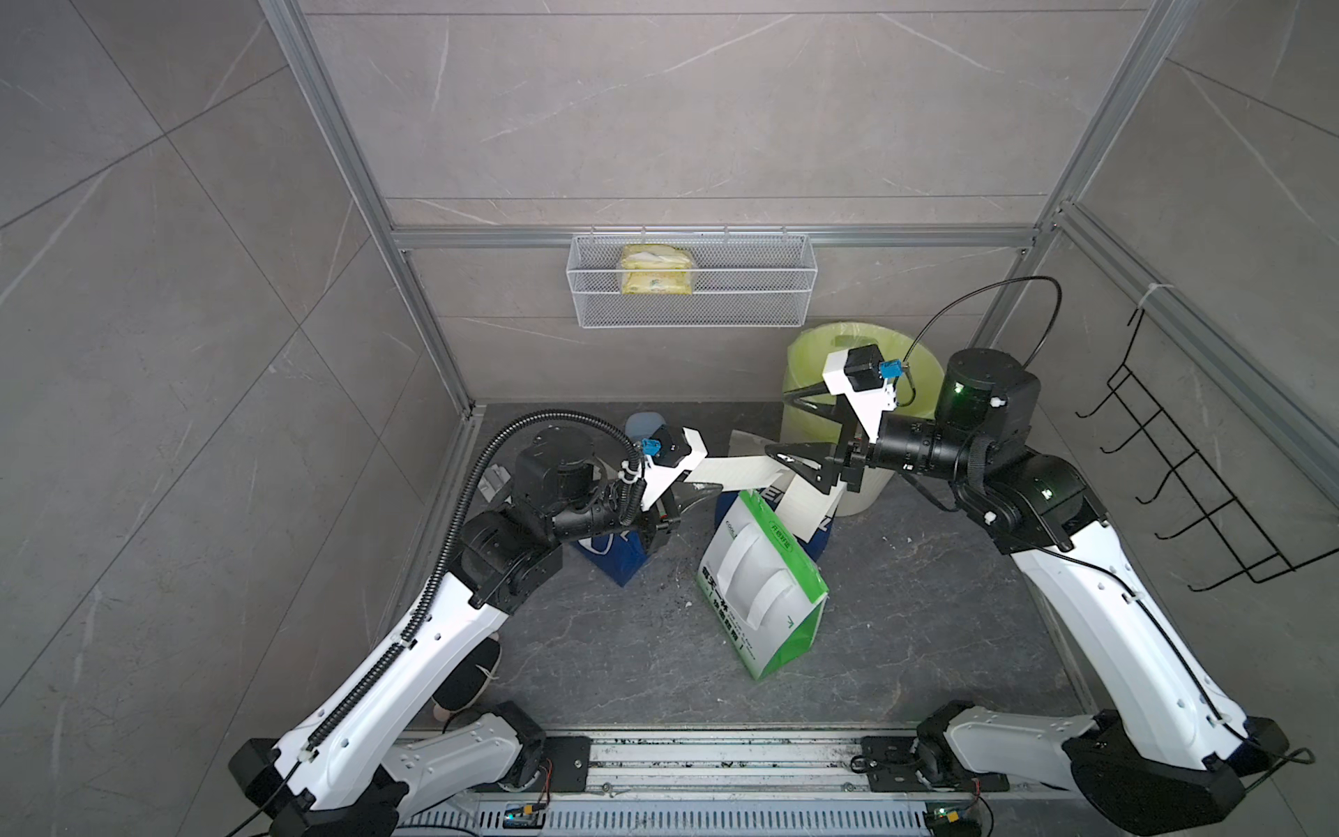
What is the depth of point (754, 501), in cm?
73.9
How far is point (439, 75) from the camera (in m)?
0.757
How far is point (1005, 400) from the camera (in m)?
0.409
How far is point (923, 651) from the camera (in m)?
0.860
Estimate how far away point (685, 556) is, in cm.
97.5
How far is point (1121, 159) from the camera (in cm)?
78.9
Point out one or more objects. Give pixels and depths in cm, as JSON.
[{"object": "green white paper bag", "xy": [768, 595], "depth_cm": 68.5}, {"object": "aluminium base rail", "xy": [578, 782], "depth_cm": 73.4}, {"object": "white wire mesh basket", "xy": [728, 286], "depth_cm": 90.2}, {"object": "yellow wet wipes pack", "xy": [646, 269], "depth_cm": 88.7}, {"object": "black wire hook rack", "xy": [1221, 516], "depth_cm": 65.3}]
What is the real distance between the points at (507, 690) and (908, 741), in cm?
62.9
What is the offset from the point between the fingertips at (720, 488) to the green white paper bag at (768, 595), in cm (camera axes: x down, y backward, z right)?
15.2, -10.0, 7.2
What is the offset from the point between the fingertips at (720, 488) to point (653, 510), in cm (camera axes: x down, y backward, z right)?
1.5, 7.6, -7.3
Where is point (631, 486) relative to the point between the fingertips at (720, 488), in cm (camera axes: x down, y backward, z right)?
-0.7, 6.0, -9.6
